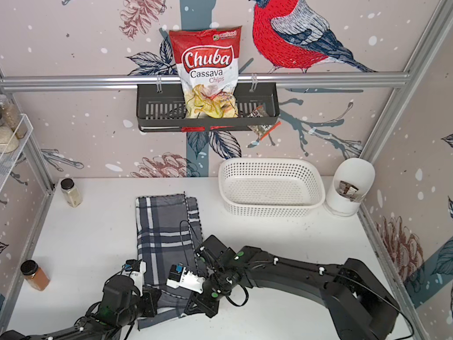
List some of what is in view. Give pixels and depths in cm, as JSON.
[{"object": "white plastic basket", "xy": [247, 187], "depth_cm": 121.0}, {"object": "white round container", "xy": [351, 180], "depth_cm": 106.8}, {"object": "small jar pale contents", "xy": [73, 197], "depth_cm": 113.0}]
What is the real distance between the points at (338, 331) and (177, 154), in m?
0.85
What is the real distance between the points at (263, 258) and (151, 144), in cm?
68.1
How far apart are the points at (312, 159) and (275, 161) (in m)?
0.15
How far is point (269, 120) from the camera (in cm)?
91.6
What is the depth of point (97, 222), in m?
1.12
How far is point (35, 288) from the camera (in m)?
0.95
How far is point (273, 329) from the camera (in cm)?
87.7
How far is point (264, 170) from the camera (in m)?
1.23
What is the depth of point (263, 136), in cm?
91.1
